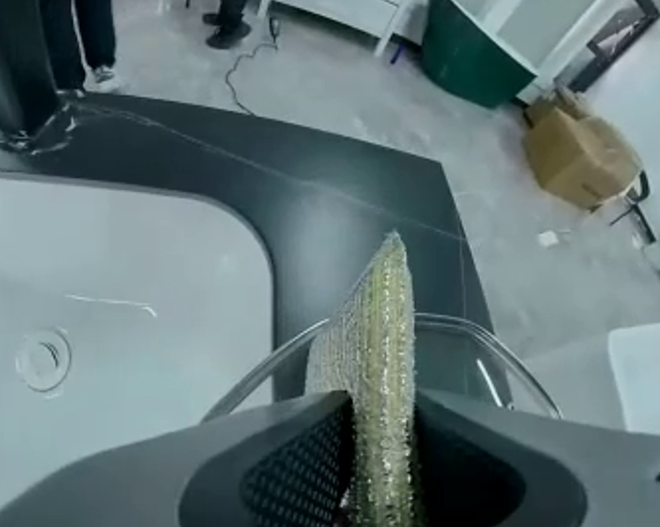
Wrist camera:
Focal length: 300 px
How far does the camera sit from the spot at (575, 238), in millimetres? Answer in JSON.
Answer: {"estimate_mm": 1874}
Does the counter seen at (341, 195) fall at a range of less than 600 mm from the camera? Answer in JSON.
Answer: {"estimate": true}
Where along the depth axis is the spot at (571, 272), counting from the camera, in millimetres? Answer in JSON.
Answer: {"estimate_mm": 1650}
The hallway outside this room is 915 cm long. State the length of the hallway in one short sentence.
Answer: The hallway is 915 cm long.
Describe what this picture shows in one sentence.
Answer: A gripper holds a yellowish, glittery sponge-like pad above a dark countertop with a white sink, with a cardboard box and a green tub on the grey floor beyond.
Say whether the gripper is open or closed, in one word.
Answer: Closed
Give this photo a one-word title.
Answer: Sink
